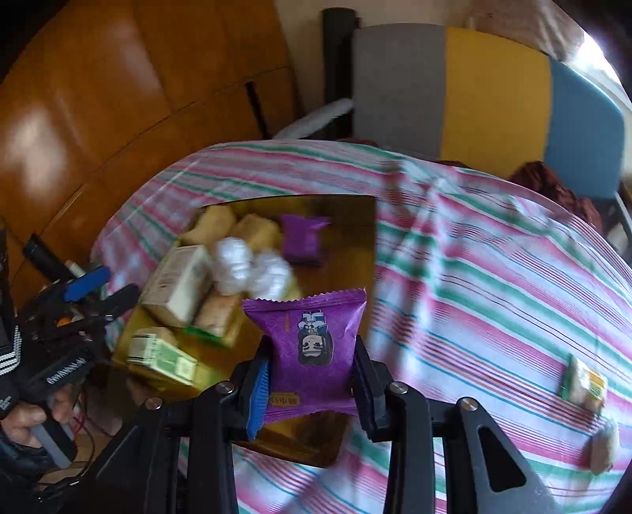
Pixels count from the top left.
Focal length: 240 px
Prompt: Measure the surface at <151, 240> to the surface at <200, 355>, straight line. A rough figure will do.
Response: 319 millimeters

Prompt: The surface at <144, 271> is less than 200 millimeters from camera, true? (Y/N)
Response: N

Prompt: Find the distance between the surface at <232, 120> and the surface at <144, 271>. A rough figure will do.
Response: 909 millimeters

